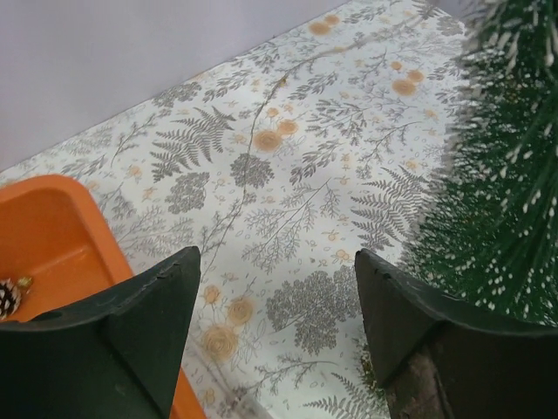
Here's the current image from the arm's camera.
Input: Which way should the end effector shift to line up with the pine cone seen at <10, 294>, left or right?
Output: The answer is left.
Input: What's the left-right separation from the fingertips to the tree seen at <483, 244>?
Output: About 84 mm right, I think.
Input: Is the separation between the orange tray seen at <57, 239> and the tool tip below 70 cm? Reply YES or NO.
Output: YES
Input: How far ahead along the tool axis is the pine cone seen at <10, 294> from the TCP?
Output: 78 mm forward.
